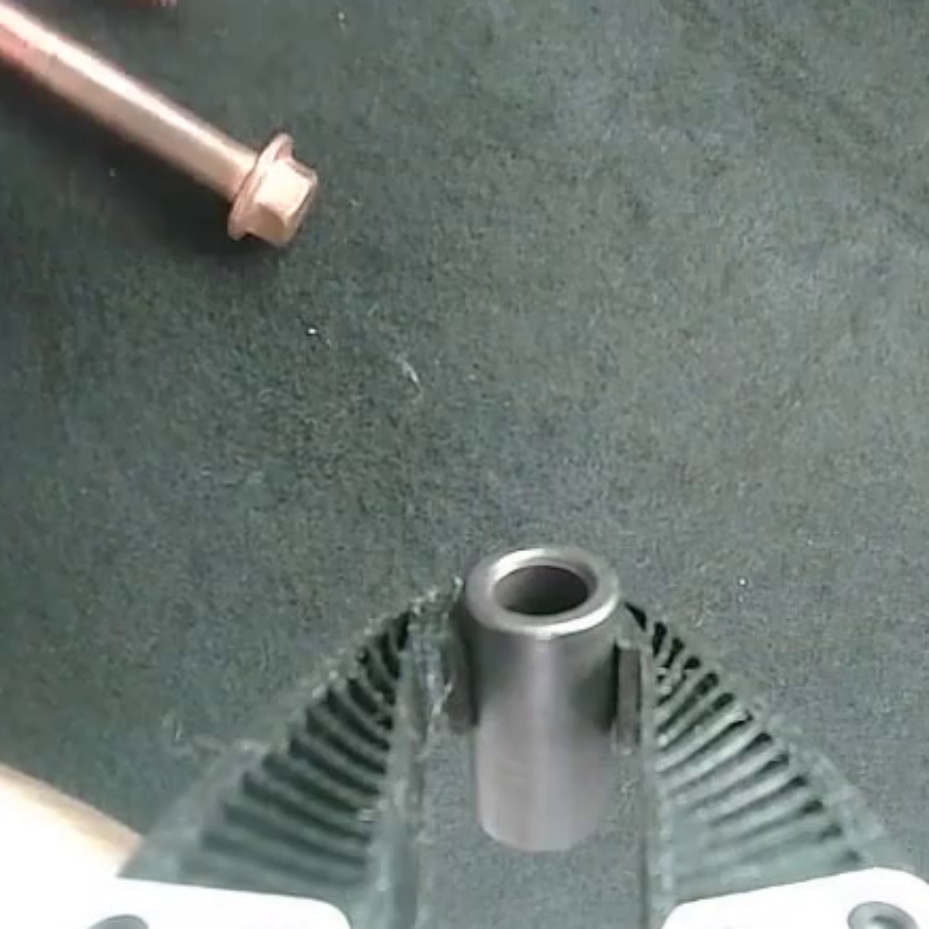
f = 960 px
(1) Could you tell me the width of the upright sleeve seen at (543,740)? No need to be exact.
Solution: roughly 18 mm
(2) How long is the upright sleeve seen at (543,740) from one end to the other? No need to be exact.
Solution: Approximately 41 mm.
